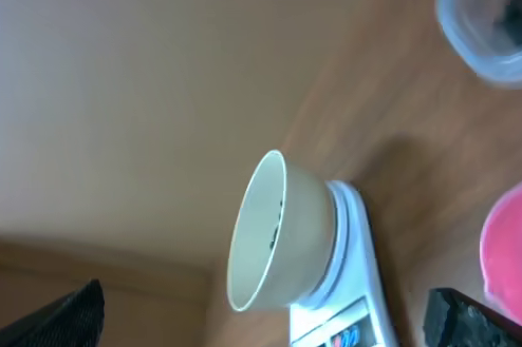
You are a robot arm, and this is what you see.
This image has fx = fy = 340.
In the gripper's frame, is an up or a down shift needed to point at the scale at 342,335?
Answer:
down
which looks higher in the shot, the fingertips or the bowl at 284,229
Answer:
the bowl at 284,229
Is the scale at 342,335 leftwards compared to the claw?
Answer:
no
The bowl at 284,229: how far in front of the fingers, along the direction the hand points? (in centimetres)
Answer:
16.6 cm
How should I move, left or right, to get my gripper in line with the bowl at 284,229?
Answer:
right
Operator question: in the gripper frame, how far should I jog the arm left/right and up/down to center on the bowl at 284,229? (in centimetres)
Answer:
1.1 cm right; 8.4 cm down
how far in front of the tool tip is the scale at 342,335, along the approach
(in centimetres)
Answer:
14.3 cm
